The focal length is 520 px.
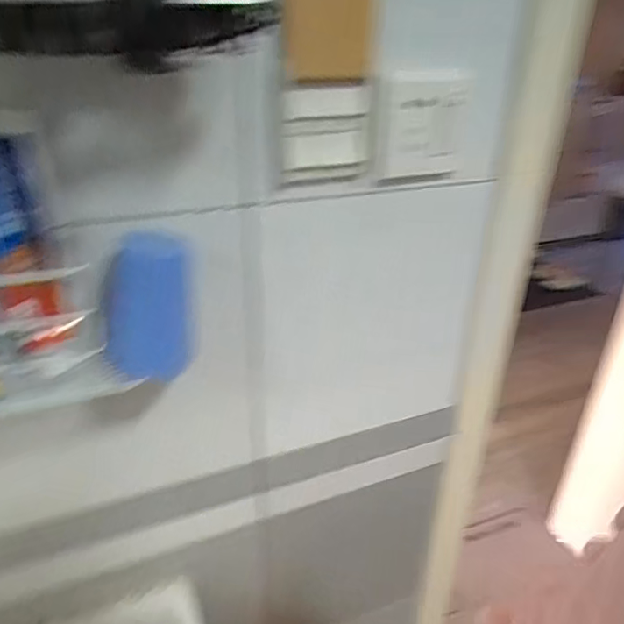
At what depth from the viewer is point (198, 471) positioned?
566mm

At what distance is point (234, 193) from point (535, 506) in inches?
65.20

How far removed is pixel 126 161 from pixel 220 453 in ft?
1.064

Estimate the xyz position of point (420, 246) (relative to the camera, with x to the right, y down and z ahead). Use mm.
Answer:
(121, -73, 579)

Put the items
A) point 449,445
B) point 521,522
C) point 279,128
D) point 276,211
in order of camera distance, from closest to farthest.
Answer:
point 279,128
point 276,211
point 449,445
point 521,522

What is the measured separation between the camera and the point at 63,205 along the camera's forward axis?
0.375 m

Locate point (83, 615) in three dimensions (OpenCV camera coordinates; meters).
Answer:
(-0.253, 0.336, 0.574)

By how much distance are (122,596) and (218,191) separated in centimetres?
48.1

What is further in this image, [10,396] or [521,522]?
[521,522]

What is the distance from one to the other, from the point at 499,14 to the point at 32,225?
477 millimetres

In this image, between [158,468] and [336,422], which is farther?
[336,422]

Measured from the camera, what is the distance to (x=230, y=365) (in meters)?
0.531

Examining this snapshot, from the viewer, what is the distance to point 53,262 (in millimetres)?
385

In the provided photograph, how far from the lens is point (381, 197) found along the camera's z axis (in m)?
0.503

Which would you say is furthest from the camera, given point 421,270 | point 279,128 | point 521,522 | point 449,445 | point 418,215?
point 521,522

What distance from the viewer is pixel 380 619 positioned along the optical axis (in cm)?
85.8

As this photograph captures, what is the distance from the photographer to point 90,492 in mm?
526

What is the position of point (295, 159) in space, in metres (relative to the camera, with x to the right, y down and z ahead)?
(-0.014, -0.129, 0.439)

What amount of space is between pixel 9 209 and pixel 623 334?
1.258 m

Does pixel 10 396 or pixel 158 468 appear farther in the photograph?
pixel 158 468

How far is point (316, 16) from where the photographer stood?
0.422m

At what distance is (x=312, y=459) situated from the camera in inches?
24.63

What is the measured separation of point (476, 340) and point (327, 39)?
400mm
